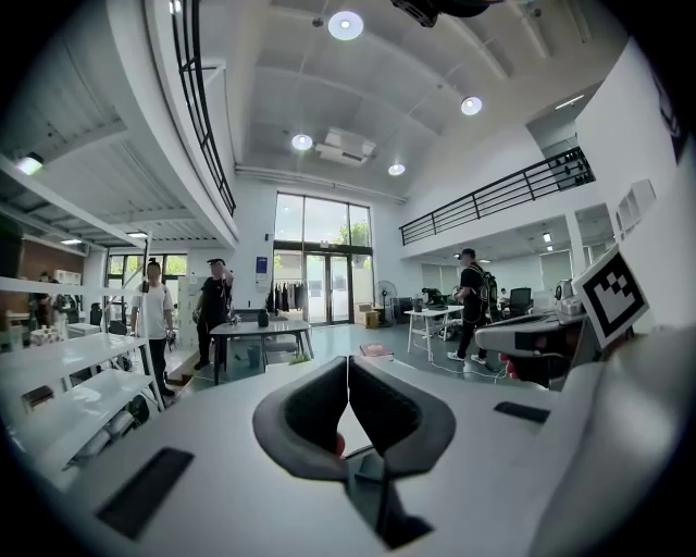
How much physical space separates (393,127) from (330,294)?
5.667 metres

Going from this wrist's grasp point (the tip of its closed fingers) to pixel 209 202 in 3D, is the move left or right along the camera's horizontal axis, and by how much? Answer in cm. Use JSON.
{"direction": "left", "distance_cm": 211.3}

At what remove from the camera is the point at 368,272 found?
5992 mm

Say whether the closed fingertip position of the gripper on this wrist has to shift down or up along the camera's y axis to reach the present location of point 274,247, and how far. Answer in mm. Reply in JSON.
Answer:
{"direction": "up", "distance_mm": 803}

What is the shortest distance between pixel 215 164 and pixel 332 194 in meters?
3.724

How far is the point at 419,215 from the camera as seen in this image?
18.204ft

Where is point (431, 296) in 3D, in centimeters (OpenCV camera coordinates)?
(317.9, 86.9, 560.3)

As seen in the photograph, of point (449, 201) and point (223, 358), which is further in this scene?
point (449, 201)

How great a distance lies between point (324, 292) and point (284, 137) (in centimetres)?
495.5

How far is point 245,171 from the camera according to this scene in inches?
155.02

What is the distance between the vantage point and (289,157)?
461.5cm

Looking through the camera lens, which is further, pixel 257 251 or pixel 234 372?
pixel 257 251

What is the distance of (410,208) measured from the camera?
5.944 meters

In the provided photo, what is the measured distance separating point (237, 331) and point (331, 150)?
16.369ft

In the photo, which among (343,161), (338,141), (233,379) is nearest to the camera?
(233,379)

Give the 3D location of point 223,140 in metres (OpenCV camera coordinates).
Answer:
(-2.648, -2.891, 2.505)

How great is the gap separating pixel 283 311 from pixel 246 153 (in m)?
4.869

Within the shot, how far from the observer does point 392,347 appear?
3086 millimetres

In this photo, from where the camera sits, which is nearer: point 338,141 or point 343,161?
point 338,141

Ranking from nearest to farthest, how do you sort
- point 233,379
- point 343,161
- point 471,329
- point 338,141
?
1. point 233,379
2. point 471,329
3. point 338,141
4. point 343,161

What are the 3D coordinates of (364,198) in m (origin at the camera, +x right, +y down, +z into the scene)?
(0.769, -2.843, 5.936)

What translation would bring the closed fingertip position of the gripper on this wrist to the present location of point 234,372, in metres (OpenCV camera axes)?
(-1.591, 1.383, 1.776)

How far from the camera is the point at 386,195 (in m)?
5.845

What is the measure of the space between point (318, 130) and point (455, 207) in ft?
15.198

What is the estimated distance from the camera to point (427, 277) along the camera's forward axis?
671.9cm

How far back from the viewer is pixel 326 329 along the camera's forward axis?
4.819 meters

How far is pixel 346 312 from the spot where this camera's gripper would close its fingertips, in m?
5.535
